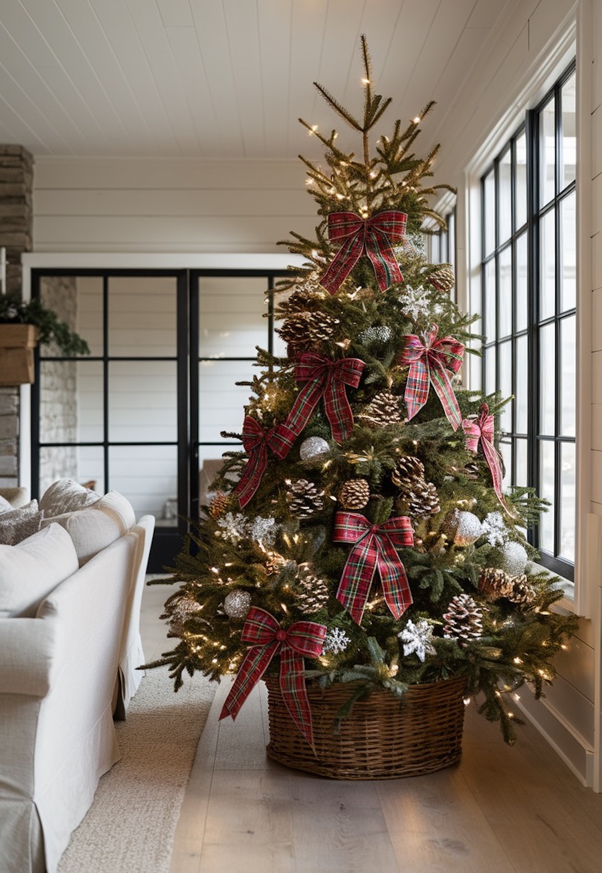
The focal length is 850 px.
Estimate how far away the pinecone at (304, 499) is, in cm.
263.5
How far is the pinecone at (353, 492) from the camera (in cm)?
259.4
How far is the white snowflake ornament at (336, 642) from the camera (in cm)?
252.3
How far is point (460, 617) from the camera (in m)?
2.55
